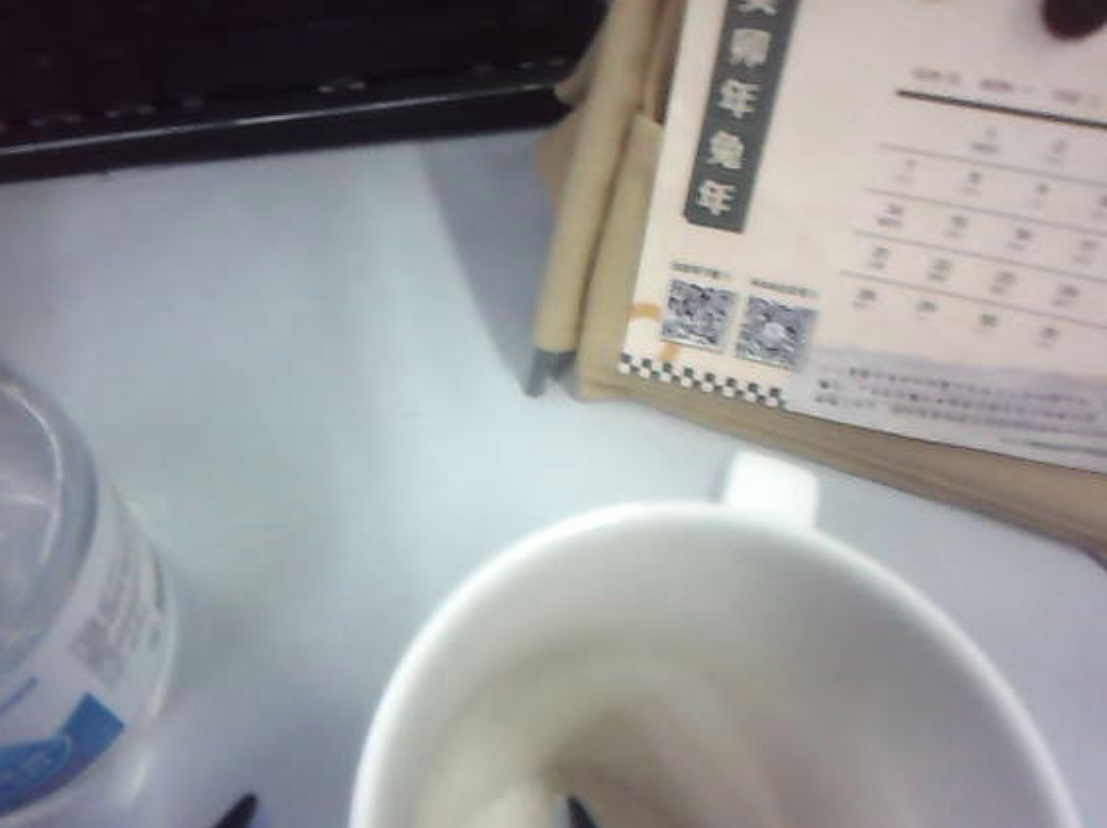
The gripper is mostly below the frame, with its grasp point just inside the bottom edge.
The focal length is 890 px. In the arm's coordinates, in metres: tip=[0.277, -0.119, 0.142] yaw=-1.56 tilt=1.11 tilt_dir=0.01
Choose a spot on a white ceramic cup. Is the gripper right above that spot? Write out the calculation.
White ceramic cup: at (790, 746)
Going straight down, the gripper lands at: (413, 824)
Gap right in the image ≈ 0.058 m
Gap up in the image ≈ 0.023 m
Image right, in the arm's axes = (cos(yaw), sin(yaw)) = (cos(-1.56), sin(-1.56)) = (0.011, -1.000)
Image up, in the arm's axes = (-sin(yaw), cos(yaw)) = (1.000, 0.011)
Move = gap right · image right + gap up · image up = 0.058 · (0.011, -1.000) + 0.023 · (1.000, 0.011) = (0.024, -0.058) m
Goal = tip + move = (0.277, -0.119) + (0.024, -0.058) = (0.301, -0.177) m
Distance to move = √(0.024² + (-0.058)²) = 0.063 m
Lined up (within 0.02 m)? 0.063 ≥ 0.02, so no
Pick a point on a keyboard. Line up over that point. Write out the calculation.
Keyboard: at (59, 77)
Going straight down, the gripper lands at: (413, 824)
Gap right in the image ≈ -0.139 m
Gap up in the image ≈ 0.250 m
Image right, in the arm's axes = (cos(yaw), sin(yaw)) = (cos(-1.56), sin(-1.56)) = (0.011, -1.000)
Image up, in the arm's axes = (-sin(yaw), cos(yaw)) = (1.000, 0.011)
Move = gap right · image right + gap up · image up = -0.139 · (0.011, -1.000) + 0.250 · (1.000, 0.011) = (0.248, 0.142) m
Goal = tip + move = (0.277, -0.119) + (0.248, 0.142) = (0.525, 0.023) m
Distance to move = √(0.248² + 0.142²) = 0.286 m
Lined up already (within 0.02 m)? 0.286 ≥ 0.02, so no
